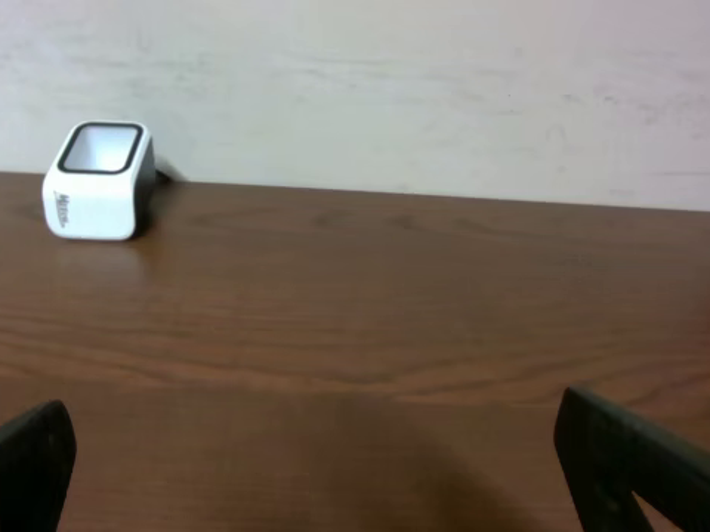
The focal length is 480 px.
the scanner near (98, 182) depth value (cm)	42.9
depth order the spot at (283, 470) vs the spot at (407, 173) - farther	spot at (407, 173)
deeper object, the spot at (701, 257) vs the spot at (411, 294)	spot at (701, 257)
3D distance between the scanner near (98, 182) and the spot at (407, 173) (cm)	35.8
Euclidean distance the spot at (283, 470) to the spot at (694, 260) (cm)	49.2
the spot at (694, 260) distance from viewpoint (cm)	53.7
